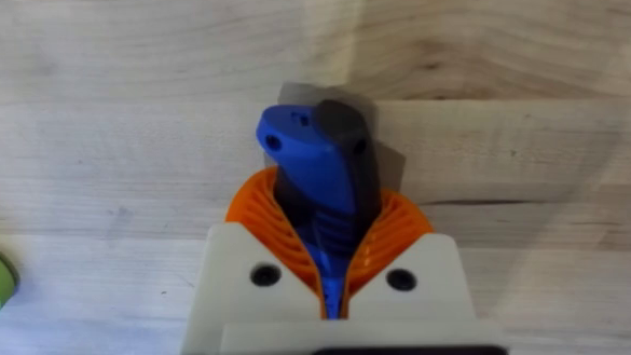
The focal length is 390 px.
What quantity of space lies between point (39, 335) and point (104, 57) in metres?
0.274

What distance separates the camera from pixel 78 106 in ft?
0.624

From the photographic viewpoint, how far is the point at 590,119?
0.169 meters

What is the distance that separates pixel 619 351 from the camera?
0.269m

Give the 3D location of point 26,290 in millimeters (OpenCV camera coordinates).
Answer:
(-210, 83, 291)

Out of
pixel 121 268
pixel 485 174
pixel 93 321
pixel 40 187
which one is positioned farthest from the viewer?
pixel 93 321

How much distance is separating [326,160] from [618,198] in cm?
14.8

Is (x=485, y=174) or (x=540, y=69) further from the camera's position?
(x=485, y=174)

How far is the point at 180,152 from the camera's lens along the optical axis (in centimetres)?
20.1

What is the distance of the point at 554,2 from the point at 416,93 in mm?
59

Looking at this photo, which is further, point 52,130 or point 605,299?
point 605,299

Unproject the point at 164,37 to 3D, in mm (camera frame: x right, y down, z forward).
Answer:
(-63, -59, 166)

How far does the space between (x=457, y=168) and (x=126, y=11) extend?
0.162m

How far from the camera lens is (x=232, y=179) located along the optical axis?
0.209 metres

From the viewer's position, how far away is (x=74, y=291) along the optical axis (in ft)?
0.940

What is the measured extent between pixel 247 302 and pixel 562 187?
0.525ft

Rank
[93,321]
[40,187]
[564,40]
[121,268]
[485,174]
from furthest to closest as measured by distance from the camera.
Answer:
1. [93,321]
2. [121,268]
3. [40,187]
4. [485,174]
5. [564,40]

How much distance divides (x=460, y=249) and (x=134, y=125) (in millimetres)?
186

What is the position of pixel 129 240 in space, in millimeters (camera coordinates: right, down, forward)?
(-114, 39, 246)

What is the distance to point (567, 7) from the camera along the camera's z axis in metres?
0.143

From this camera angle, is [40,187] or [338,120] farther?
[40,187]

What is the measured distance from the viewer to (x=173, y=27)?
163 mm

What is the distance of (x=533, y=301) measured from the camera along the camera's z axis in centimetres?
24.6
